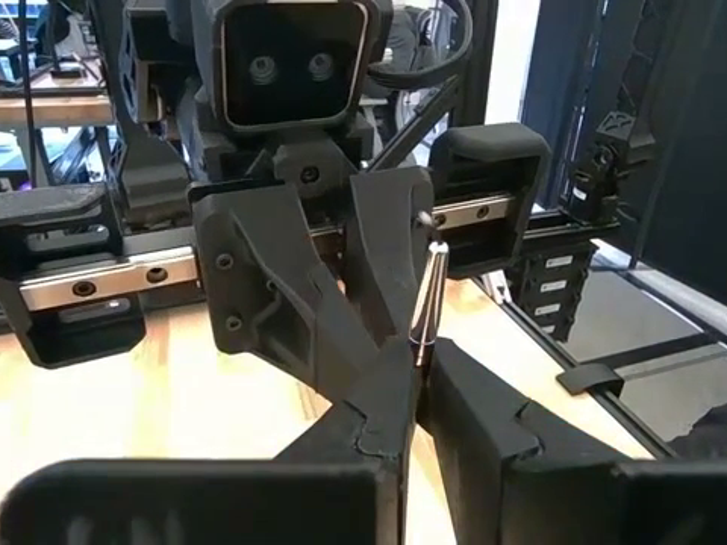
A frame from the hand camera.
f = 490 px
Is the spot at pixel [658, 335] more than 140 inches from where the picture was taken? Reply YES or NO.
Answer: NO
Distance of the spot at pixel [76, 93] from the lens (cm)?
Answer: Maybe 159.2 centimeters.
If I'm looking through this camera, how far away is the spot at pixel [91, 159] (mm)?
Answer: 2387 millimeters from the camera.
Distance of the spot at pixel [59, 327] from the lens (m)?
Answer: It's about 0.162 meters away.
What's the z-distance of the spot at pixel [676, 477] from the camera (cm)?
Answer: Its depth is about 3.4 centimeters.
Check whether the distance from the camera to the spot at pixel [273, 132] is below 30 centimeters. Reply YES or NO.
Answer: YES
